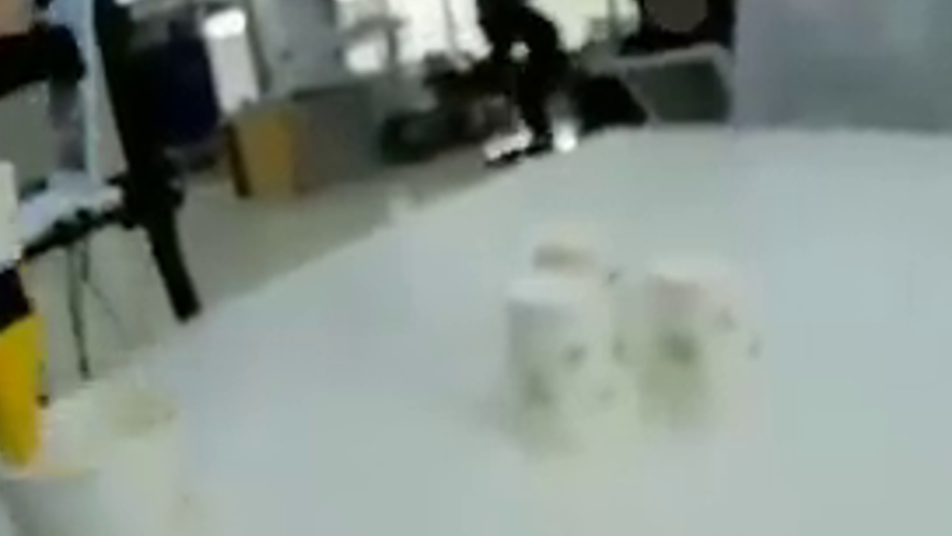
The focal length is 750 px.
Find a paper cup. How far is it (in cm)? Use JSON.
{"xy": [561, 338], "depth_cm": 35.9}
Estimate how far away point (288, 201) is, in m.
5.22
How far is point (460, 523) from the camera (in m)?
0.34
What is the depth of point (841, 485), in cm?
31.6
